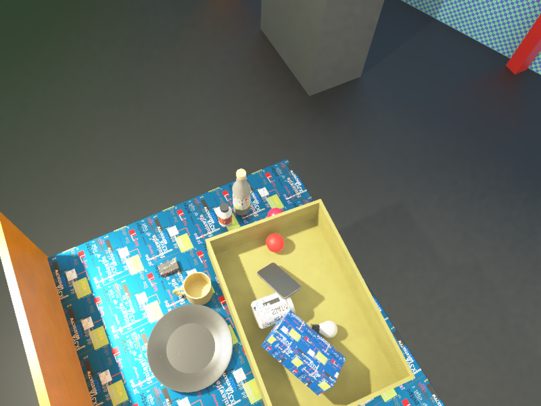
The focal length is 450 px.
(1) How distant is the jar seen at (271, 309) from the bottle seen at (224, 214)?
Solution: 0.35 meters
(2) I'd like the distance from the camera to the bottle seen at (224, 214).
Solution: 1.48 meters
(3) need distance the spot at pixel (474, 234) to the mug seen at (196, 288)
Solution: 1.74 meters
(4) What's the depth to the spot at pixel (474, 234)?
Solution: 2.50 meters
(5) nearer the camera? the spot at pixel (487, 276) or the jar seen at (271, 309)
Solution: the jar seen at (271, 309)
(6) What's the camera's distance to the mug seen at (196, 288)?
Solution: 1.43 meters
